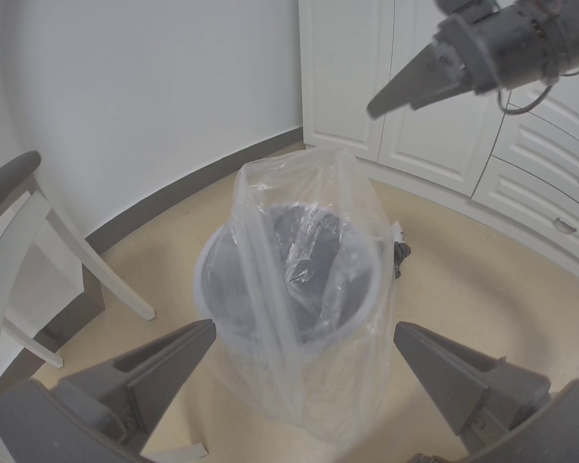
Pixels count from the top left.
Tell me whether pixel <438, 326> is closer to the camera than pixel <398, 270>. Answer yes or no. Yes
Checking: how far is pixel <382, 392> from my camera right now (centimeters)? About 28.3 cm
quick q: pixel <340, 393> farther from cam than pixel <430, 164>? Answer yes or no. No
What's the 3D distance pixel <340, 393> to pixel <382, 392> (centimeters)? About 8.0 cm
